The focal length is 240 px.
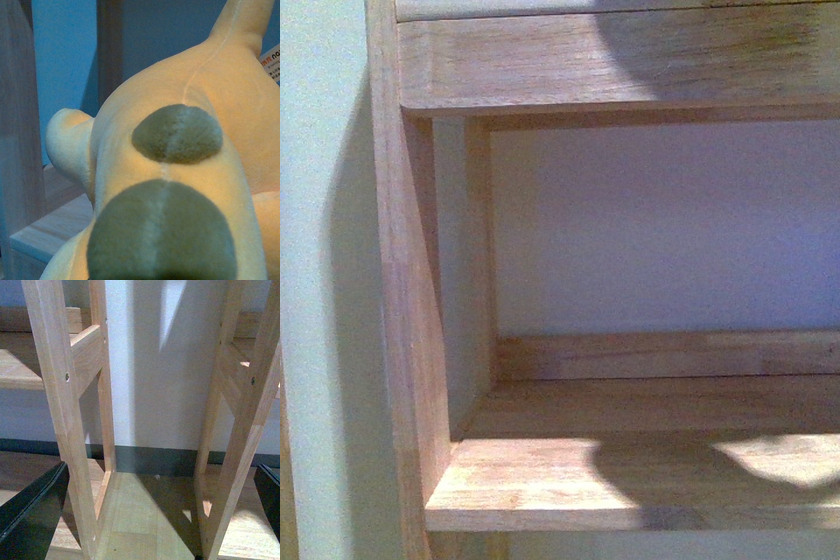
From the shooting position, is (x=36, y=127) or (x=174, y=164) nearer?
(x=174, y=164)

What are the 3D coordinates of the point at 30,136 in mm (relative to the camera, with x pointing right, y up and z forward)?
(-150, 5, 327)

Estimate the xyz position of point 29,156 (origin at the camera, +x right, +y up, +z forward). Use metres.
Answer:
(-0.152, -0.022, 0.330)

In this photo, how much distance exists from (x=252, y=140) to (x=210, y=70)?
0.123 ft

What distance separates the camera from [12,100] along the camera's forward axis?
0.985ft

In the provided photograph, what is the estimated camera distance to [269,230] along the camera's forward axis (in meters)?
0.08

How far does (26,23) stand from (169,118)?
318mm

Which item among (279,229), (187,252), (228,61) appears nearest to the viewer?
(187,252)

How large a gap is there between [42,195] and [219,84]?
12.85 inches

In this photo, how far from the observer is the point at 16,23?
29.2 cm

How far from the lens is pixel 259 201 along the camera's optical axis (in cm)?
9.2

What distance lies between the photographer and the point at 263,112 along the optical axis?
0.11 m

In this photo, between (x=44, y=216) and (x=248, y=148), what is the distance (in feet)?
1.14

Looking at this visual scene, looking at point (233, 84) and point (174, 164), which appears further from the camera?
point (233, 84)

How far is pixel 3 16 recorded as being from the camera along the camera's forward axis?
27.9cm

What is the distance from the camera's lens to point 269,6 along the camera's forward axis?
0.465 ft

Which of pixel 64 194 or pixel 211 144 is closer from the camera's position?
pixel 211 144

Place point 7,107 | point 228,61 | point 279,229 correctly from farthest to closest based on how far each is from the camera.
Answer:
point 7,107 > point 228,61 > point 279,229

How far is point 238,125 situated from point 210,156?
0.05 m

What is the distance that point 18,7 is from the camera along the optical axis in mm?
292

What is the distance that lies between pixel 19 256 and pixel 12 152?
141 mm

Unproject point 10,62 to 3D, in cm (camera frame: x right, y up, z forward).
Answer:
(-15.8, 9.5, 29.2)

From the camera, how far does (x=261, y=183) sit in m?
0.10
